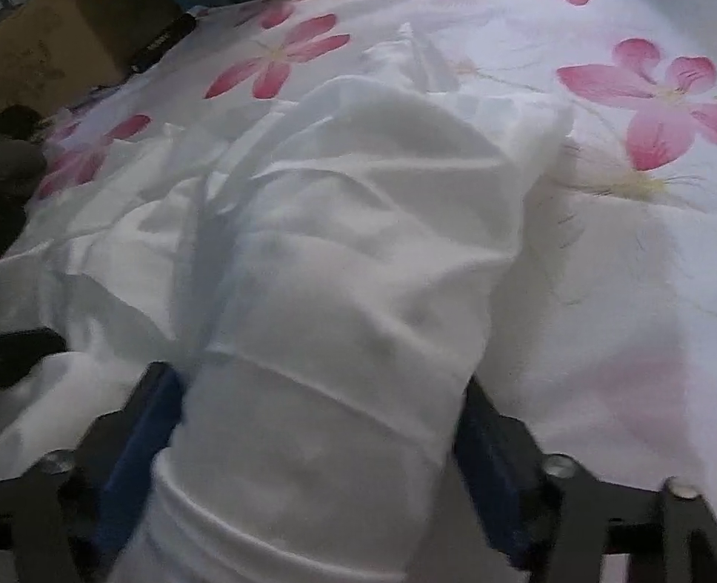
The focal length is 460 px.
Question: From the camera's point of view, is the point at <426, 291> more than 5in away?
Answer: No

Question: Let me know the depth of the point at <661, 122>.
Answer: About 6in

Question: I need the depth offset of the point at <209, 65> relative to the point at <338, 130>, please.
Answer: About 8in

Question: Tell me how far into the scene the point at <272, 355> sits, measured from the camera.
Answer: About 3in

Question: Need depth of the point at <11, 41> from the camera.
Answer: About 12in

